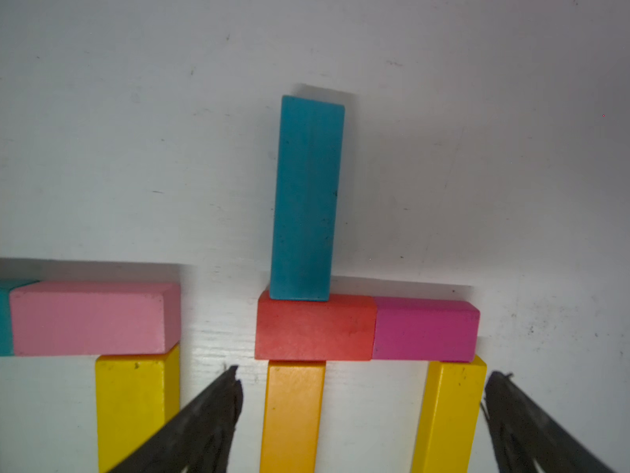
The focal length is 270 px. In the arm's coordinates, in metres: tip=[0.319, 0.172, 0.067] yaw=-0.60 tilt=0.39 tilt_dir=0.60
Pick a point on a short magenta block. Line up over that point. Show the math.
Short magenta block: at (424, 329)
Where the gripper would land: (342, 333)
Gap right in the image ≈ 0.044 m
Gap up in the image ≈ -0.001 m
Image right, in the arm's axes = (cos(yaw), sin(yaw)) = (cos(-0.60), sin(-0.60)) = (0.825, -0.565)
Image up, in the arm's axes = (-sin(yaw), cos(yaw)) = (0.565, 0.825)
Move = gap right * image right + gap up * image up = 0.044 * (0.825, -0.565) + (-0.001) * (0.565, 0.825) = (0.036, -0.026) m
Target = tip + move = (0.319, 0.172) + (0.036, -0.026) = (0.355, 0.146) m
Distance to move = sqrt(0.036^2 + (-0.026)^2) = 0.044 m
Lined up before moving (within 0.02 m)? 0.044 >= 0.02, so no
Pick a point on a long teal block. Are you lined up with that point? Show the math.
Long teal block: at (306, 196)
Where the gripper would land: (342, 333)
Gap right in the image ≈ -0.017 m
Gap up in the image ≈ 0.064 m
Image right, in the arm's axes = (cos(yaw), sin(yaw)) = (cos(-0.60), sin(-0.60)) = (0.825, -0.565)
Image up, in the arm's axes = (-sin(yaw), cos(yaw)) = (0.565, 0.825)
Move = gap right * image right + gap up * image up = -0.017 * (0.825, -0.565) + 0.064 * (0.565, 0.825) = (0.022, 0.062) m
Target = tip + move = (0.319, 0.172) + (0.022, 0.062) = (0.341, 0.234) m
Distance to move = sqrt(0.022^2 + 0.062^2) = 0.066 m
Lined up (within 0.02 m)? 0.066 >= 0.02, so no
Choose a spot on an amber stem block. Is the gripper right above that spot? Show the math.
Amber stem block: at (291, 413)
Where the gripper would land: (342, 333)
Gap right in the image ≈ -0.027 m
Gap up in the image ≈ -0.040 m
Image right, in the arm's axes = (cos(yaw), sin(yaw)) = (cos(-0.60), sin(-0.60)) = (0.825, -0.565)
Image up, in the arm's axes = (-sin(yaw), cos(yaw)) = (0.565, 0.825)
Move = gap right * image right + gap up * image up = -0.027 * (0.825, -0.565) + (-0.040) * (0.565, 0.825) = (-0.045, -0.018) m
Target = tip + move = (0.319, 0.172) + (-0.045, -0.018) = (0.274, 0.154) m
Distance to move = sqrt((-0.045)^2 + (-0.018)^2) = 0.048 m
Lined up (within 0.02 m)? 0.048 >= 0.02, so no
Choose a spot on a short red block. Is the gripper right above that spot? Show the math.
Short red block: at (304, 323)
Where the gripper would land: (342, 333)
Gap right in the image ≈ -0.019 m
Gap up in the image ≈ 0.006 m
Image right, in the arm's axes = (cos(yaw), sin(yaw)) = (cos(-0.60), sin(-0.60)) = (0.825, -0.565)
Image up, in the arm's axes = (-sin(yaw), cos(yaw)) = (0.565, 0.825)
Move = gap right * image right + gap up * image up = -0.019 * (0.825, -0.565) + 0.006 * (0.565, 0.825) = (-0.012, 0.016) m
Target = tip + move = (0.319, 0.172) + (-0.012, 0.016) = (0.307, 0.188) m
Distance to move = sqrt((-0.012)^2 + 0.016^2) = 0.02000 m
Lined up (within 0.02 m)? 0.02000 >= 0.02, so no
